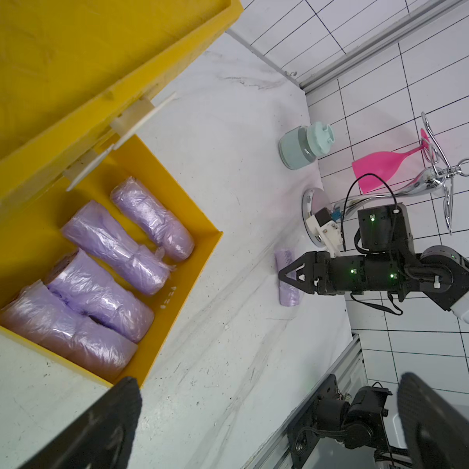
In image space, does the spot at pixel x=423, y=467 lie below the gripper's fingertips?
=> Yes.
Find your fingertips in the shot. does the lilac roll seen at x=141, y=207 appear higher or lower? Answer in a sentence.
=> The lilac roll seen at x=141, y=207 is higher in the shot.
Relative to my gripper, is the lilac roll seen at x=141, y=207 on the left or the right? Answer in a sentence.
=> To grasp the lilac roll seen at x=141, y=207, the jaws have to slide left.
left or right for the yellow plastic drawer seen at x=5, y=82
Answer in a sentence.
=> In this image, the yellow plastic drawer seen at x=5, y=82 sits on the gripper's left.
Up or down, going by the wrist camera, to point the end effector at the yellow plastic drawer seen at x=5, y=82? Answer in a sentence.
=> Aiming the end effector at the yellow plastic drawer seen at x=5, y=82 requires, in the camera image, a move up.
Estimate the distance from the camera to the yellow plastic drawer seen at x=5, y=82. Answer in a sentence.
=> The yellow plastic drawer seen at x=5, y=82 lies at roughly 2.8 inches from the camera.
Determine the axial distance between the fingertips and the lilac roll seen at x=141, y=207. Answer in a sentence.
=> The fingertips would draw level with the lilac roll seen at x=141, y=207 after a forward move of 8.4 inches.
